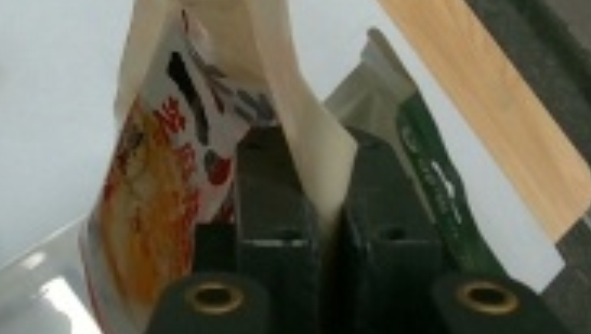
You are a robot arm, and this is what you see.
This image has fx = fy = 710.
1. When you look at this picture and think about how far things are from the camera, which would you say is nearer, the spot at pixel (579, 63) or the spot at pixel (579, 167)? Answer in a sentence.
It looks like the spot at pixel (579, 167) is nearer.
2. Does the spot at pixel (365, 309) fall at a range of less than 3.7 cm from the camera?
nope
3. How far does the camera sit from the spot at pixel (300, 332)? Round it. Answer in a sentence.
The spot at pixel (300, 332) sits about 8 cm away.
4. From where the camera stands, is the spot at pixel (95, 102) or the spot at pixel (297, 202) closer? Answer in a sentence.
Pretty sure it's the spot at pixel (297, 202).
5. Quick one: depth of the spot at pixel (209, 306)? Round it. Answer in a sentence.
The spot at pixel (209, 306) sits about 7 cm away.
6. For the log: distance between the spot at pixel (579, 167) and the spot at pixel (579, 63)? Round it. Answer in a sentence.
The distance is about 102 cm.
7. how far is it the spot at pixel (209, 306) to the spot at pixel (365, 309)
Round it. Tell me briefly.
2 cm or so.
